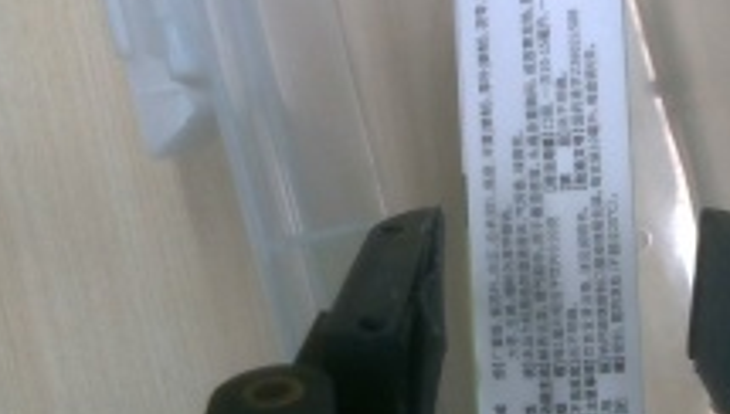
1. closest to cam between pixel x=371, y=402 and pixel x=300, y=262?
pixel x=371, y=402
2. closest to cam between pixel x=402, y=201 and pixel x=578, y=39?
pixel x=578, y=39
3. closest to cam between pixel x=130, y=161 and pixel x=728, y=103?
pixel x=728, y=103
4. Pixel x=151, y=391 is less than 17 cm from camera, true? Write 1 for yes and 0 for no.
0
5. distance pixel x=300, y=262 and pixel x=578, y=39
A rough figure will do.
13 cm
